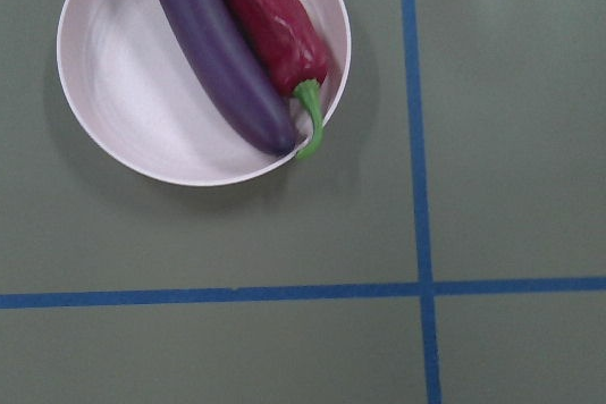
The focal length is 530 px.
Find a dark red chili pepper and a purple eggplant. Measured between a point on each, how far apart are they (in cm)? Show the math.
Dark red chili pepper: pixel (279, 30), depth: about 33.3 cm
Purple eggplant: pixel (232, 75), depth: about 33.4 cm
Difference in the image plane: about 4.1 cm
Depth difference = 33.4 - 33.3 = 0.1 cm
Distance = sqrt(difference in the image plane^2 + depth difference^2) = sqrt(4.1^2 + 0.1^2) = 4.1 cm
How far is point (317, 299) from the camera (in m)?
0.36
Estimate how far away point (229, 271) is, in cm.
36.4
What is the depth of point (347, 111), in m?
0.37
